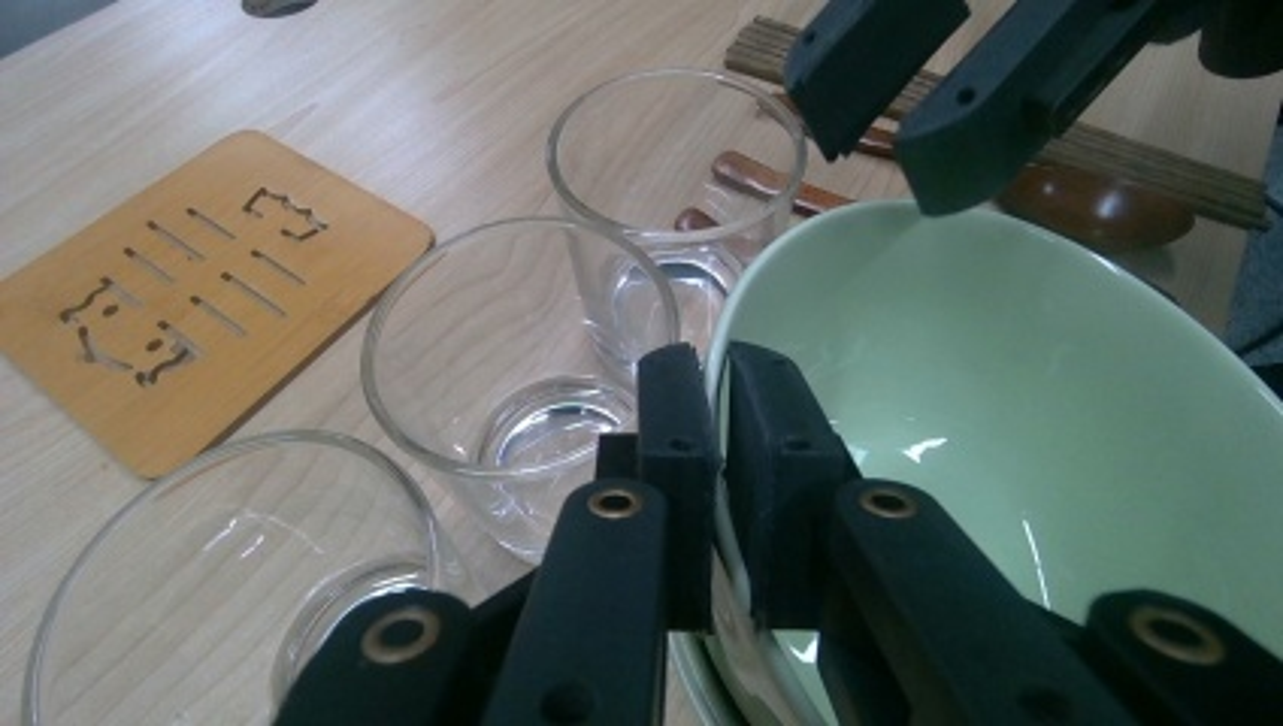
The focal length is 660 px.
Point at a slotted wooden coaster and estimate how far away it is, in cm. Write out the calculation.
Pixel: (167, 316)
Opposite edges: (63, 404), (324, 169)
Apparent span = sqrt((324 - 63)^2 + (404 - 169)^2) = 351 px
Real span ≈ 14.0 cm
Depth = focal length * real span / apparent span = 660 * 14.0 / 351 = 26.3 cm
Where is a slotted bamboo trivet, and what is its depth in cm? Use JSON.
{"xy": [1217, 192], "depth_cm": 27.8}
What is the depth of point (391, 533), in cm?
19.8
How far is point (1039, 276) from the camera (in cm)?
13.2
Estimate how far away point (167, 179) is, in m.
0.307
